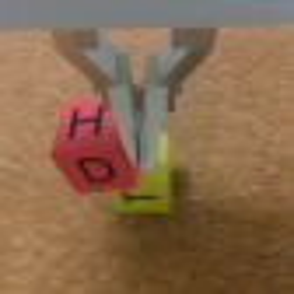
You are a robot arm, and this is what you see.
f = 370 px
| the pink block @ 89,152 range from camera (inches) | 6.7 |
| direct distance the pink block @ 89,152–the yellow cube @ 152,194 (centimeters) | 5.5 |
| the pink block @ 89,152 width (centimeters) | 3.0 |
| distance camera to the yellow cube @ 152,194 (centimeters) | 21.0 |
